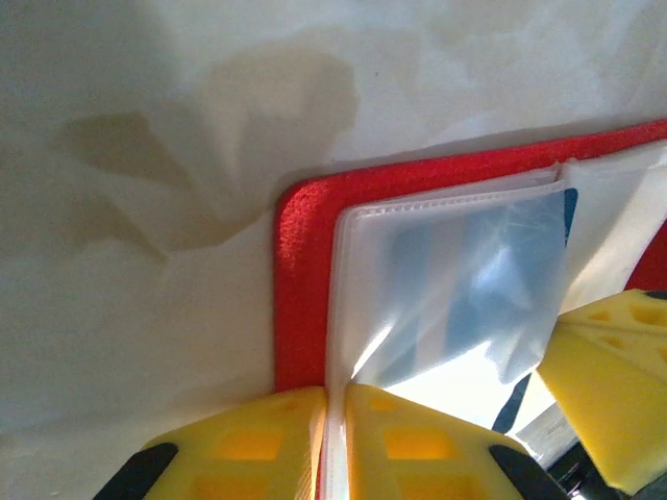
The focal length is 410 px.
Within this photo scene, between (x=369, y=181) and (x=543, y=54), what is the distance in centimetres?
4.8

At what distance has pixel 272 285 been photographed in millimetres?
72

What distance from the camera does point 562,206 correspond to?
0.110 meters

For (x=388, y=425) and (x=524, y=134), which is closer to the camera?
(x=388, y=425)

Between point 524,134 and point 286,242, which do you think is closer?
point 286,242

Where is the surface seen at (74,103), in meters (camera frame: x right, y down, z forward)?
(-0.027, -0.016, 0.044)

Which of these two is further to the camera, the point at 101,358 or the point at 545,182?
the point at 545,182

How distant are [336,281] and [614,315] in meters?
0.094

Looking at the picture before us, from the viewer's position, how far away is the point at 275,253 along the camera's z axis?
69 millimetres

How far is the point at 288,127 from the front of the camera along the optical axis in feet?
0.194

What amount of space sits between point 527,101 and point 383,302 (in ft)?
0.175

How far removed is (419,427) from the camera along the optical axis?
0.070m

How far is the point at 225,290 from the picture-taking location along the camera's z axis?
6.7cm

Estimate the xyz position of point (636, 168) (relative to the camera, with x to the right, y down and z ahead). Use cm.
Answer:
(9.6, -2.7, 12.6)

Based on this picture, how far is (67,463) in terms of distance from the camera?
2.58 inches

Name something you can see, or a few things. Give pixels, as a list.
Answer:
- clear pocket (469,282)

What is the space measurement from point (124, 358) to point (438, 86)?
0.224 ft

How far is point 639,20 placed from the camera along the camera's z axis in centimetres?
9.6
